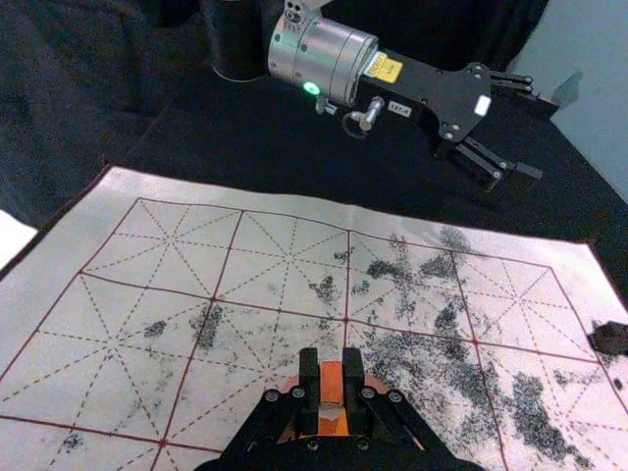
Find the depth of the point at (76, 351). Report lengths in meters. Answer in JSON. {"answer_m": 0.238}
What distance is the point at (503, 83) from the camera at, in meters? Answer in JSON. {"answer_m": 0.299}
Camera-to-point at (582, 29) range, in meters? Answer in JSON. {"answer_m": 0.612}
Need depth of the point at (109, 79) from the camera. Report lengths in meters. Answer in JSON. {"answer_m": 0.755}
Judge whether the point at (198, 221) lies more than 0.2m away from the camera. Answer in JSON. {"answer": true}
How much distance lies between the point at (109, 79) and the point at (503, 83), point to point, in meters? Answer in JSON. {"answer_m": 0.737}
